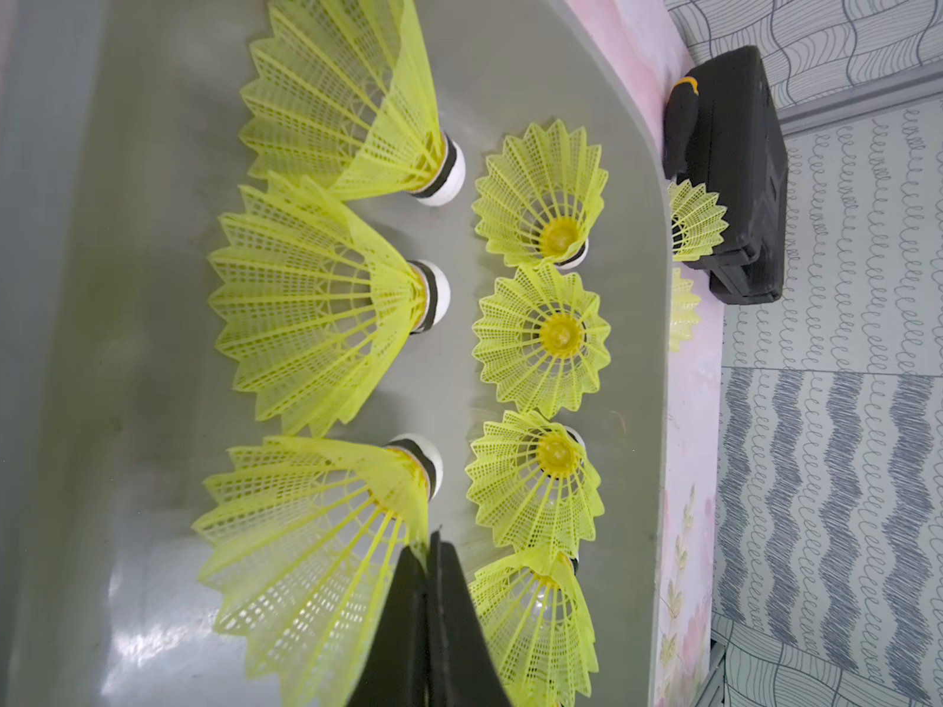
(1) Please report the distance between the lens and the corner shuttlecock at [542, 330]. Measure in centimeters. A rough figure will do.
Solution: 22 centimetres
(2) In the real world, how wide is the corner shuttlecock at [542, 330]? Measure in centimeters. A rough figure will do.
Solution: 6 centimetres
